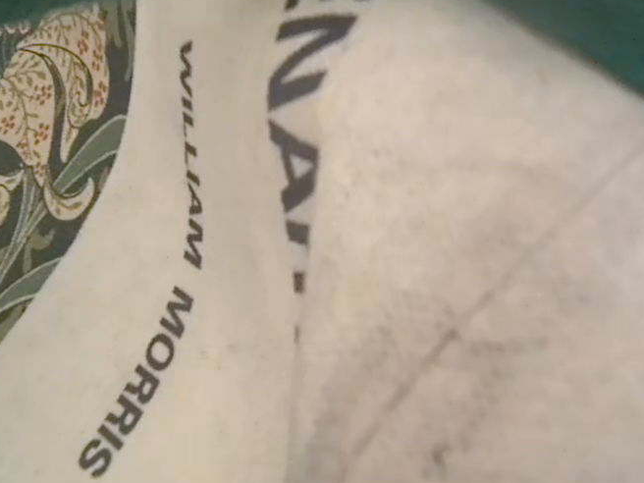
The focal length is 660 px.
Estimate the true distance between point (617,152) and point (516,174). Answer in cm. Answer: approx 0.9cm
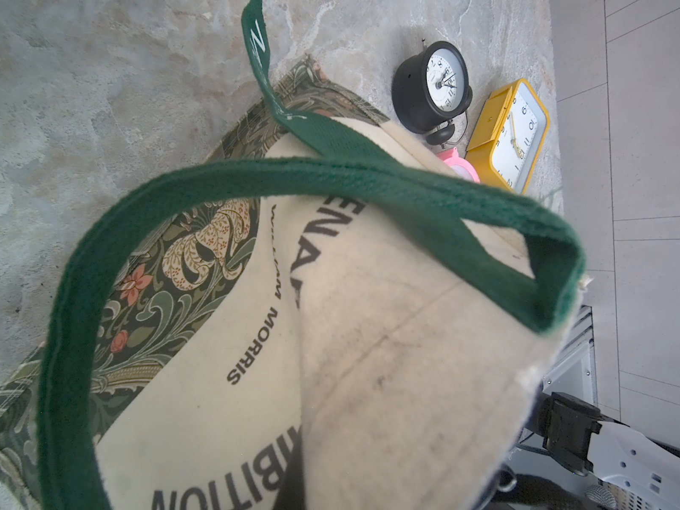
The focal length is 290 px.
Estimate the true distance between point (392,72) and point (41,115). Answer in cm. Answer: approx 36.1cm
